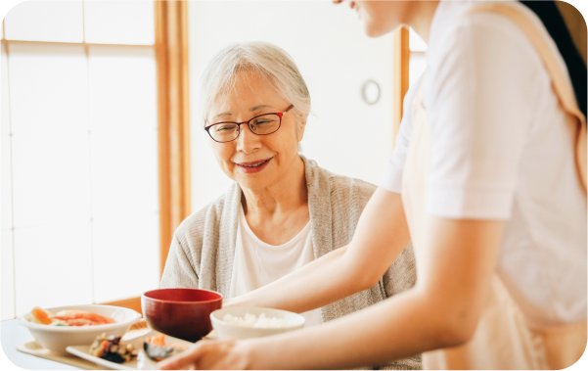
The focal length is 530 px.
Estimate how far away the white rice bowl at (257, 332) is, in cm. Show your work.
Opposite edges: (211, 322), (305, 322)
True span: about 18.7 cm
Span in pixels = 305 - 211 = 94 px
Depth = focal length * true span / span in pixels = 530 * 18.7 / 94 = 105.4 cm
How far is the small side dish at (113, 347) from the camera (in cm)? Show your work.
Opposite edges: (93, 342), (137, 356)
True span: about 8.5 cm
Span in pixels = sqrt((137 - 93)^2 + (356 - 342)^2) = 46 px
Depth = focal length * true span / span in pixels = 530 * 8.5 / 46 = 97.9 cm
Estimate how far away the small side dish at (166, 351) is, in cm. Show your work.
Opposite edges: (151, 359), (184, 345)
True span: about 6.6 cm
Span in pixels = sqrt((184 - 151)^2 + (359 - 345)^2) = 36 px
Depth = focal length * true span / span in pixels = 530 * 6.6 / 36 = 97.2 cm
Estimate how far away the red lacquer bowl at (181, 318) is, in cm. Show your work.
Opposite edges: (141, 298), (221, 306)
True span: about 16.9 cm
Span in pixels = sqrt((221 - 141)^2 + (306 - 298)^2) = 80 px
Depth = focal length * true span / span in pixels = 530 * 16.9 / 80 = 112.0 cm
